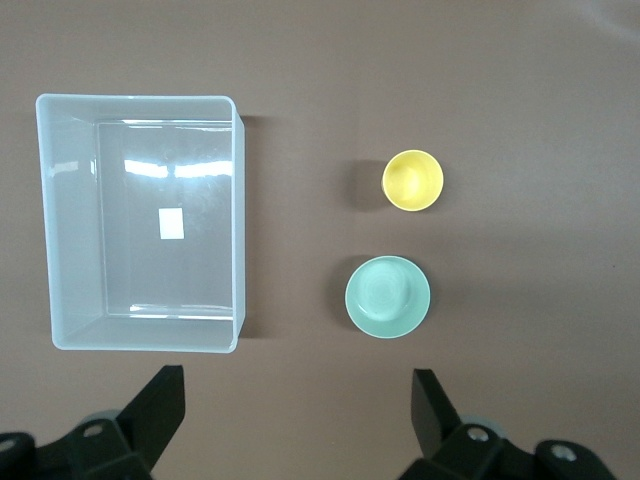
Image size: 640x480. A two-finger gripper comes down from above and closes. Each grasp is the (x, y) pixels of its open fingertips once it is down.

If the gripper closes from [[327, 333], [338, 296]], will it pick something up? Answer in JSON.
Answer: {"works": false, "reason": "slips"}

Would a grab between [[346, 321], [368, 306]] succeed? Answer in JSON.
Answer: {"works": true}

